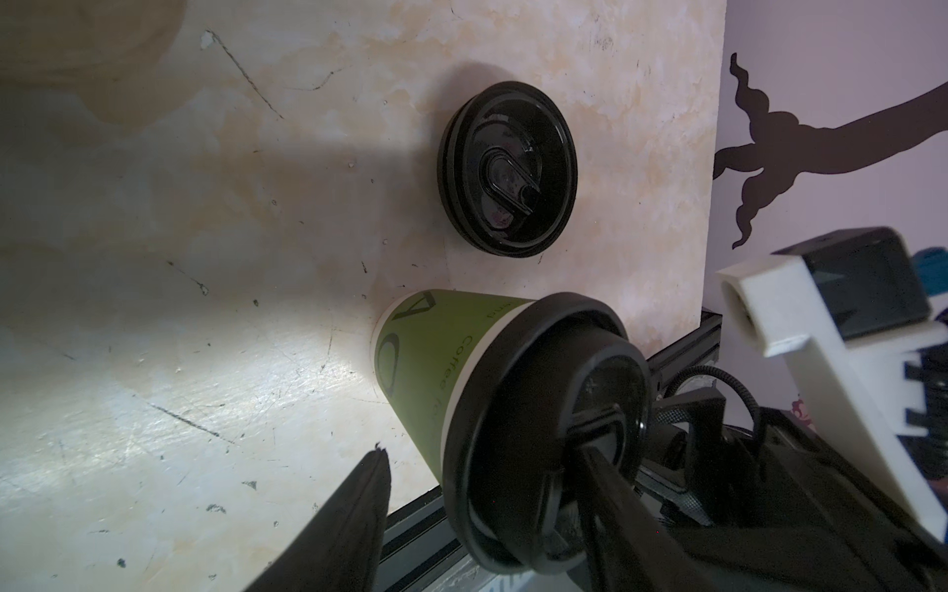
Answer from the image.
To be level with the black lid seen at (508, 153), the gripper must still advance 15.5 cm.
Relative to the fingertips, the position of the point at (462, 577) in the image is lower.
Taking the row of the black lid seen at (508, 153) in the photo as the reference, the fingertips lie below it.
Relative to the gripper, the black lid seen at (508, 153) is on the right.
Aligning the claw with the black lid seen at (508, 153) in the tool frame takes 1.9 cm right and 6.3 cm up.
